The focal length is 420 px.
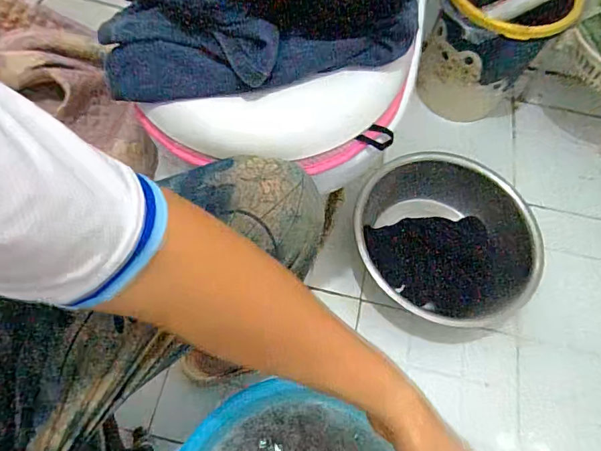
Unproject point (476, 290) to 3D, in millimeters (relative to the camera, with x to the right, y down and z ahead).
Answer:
(328, 121, 790)

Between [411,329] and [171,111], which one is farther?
[411,329]

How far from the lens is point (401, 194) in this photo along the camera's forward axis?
858 mm

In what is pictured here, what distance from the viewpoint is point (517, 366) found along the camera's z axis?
771mm

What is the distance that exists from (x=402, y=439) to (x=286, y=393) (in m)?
0.363

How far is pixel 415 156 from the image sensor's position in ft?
2.754

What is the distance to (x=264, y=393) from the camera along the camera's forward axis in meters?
0.634

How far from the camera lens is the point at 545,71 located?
3.102 ft

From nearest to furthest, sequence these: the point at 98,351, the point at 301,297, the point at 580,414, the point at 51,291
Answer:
the point at 51,291
the point at 301,297
the point at 98,351
the point at 580,414

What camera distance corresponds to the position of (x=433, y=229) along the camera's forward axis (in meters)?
0.834

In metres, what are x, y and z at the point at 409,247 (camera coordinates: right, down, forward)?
(0.212, 0.043, 0.822)

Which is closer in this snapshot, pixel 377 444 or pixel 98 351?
pixel 98 351

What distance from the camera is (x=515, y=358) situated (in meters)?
0.774

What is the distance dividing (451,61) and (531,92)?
0.885 feet

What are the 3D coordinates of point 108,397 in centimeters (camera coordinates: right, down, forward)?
(-16.0, 14.3, 35.3)

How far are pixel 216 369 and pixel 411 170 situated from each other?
52.1 cm

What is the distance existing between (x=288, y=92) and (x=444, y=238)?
0.530 metres

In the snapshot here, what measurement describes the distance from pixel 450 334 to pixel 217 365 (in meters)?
0.420

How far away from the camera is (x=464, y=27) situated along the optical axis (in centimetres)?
79.7

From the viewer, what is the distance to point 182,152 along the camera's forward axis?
429 millimetres

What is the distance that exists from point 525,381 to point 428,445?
568 mm

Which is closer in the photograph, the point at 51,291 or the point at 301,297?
the point at 51,291

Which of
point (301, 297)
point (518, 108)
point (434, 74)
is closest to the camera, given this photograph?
point (301, 297)
